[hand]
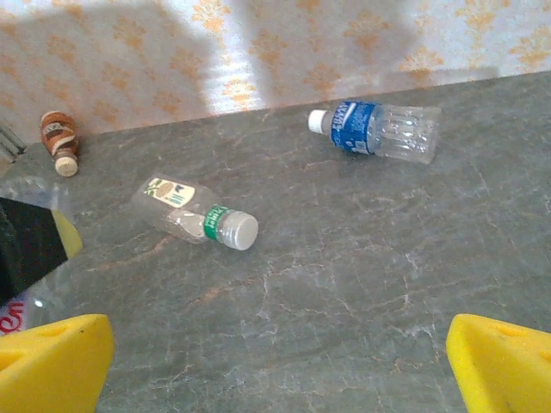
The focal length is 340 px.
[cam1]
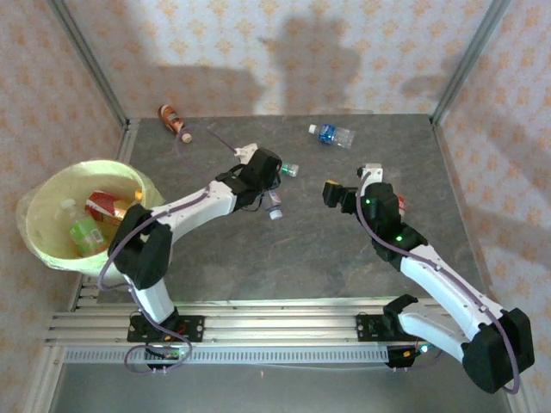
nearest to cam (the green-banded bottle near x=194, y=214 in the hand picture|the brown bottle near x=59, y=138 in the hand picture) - The green-banded bottle
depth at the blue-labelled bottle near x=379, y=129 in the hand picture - 38.6 centimetres
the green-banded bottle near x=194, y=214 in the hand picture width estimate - 6.5 centimetres
